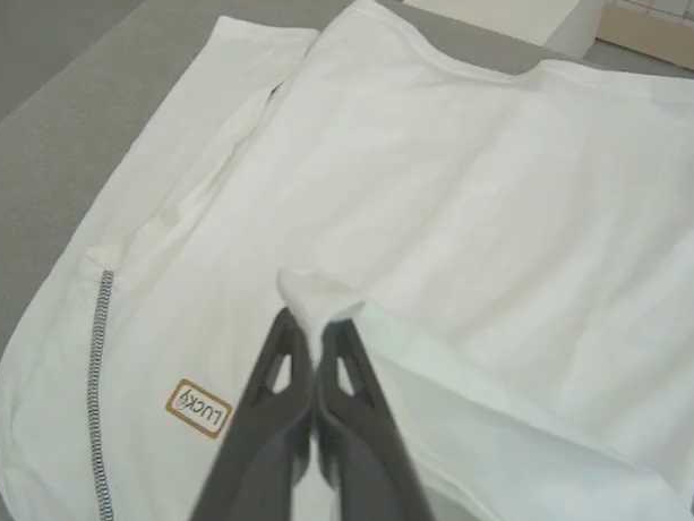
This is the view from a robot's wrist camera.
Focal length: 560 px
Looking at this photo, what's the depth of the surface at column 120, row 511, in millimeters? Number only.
293

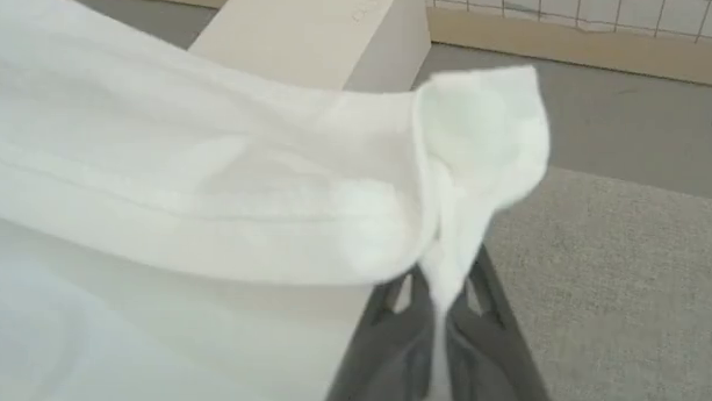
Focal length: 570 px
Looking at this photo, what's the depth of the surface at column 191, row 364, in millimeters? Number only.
223

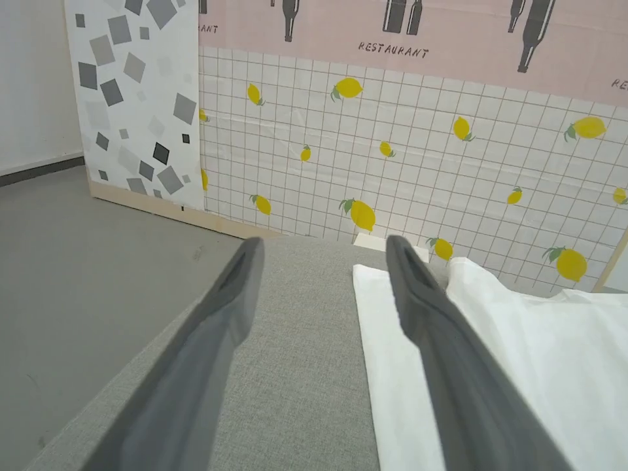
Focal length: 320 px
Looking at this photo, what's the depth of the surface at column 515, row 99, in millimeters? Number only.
769

